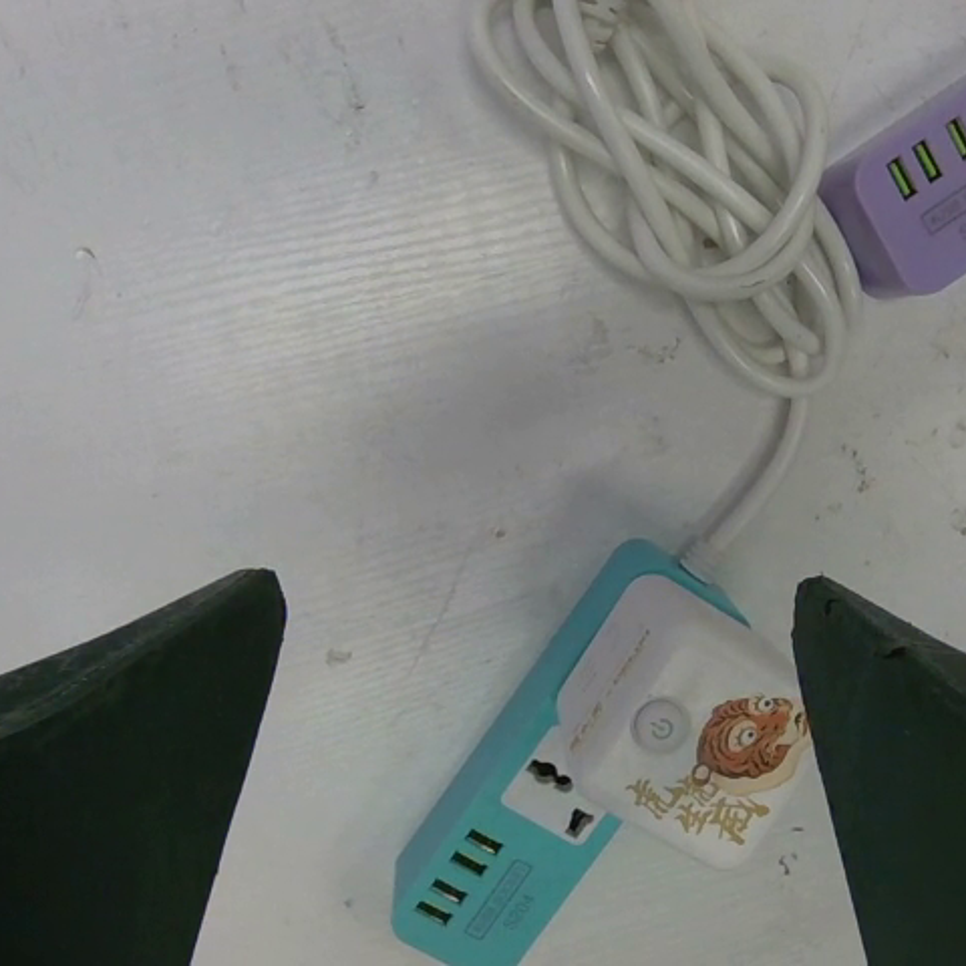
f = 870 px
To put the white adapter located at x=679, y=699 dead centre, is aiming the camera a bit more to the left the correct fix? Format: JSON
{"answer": "no"}
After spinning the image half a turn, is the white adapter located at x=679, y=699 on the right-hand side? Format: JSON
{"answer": "no"}
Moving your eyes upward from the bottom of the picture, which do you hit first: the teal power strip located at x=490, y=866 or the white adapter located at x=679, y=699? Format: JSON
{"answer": "the teal power strip"}
